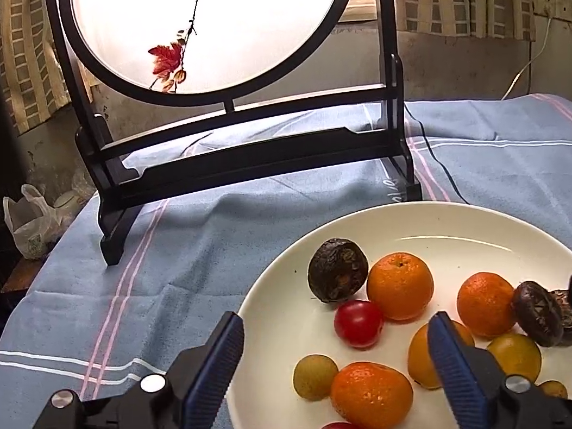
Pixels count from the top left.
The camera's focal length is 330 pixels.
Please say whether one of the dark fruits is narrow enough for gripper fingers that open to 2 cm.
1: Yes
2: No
2
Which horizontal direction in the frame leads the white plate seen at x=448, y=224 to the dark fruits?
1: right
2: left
2
